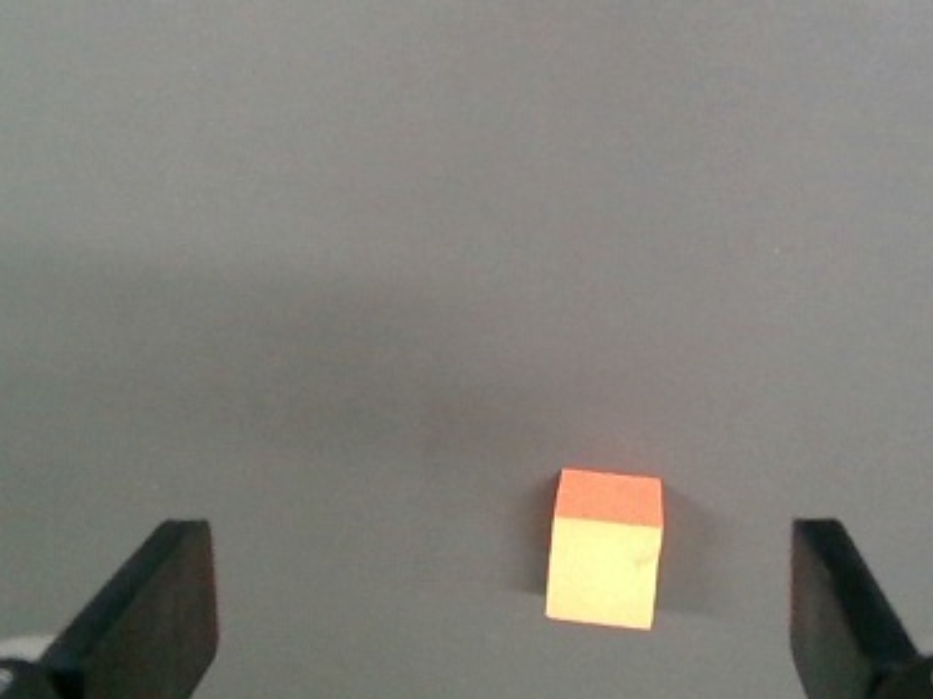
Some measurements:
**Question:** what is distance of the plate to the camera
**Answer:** Not in this picture

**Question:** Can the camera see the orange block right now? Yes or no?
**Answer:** Yes

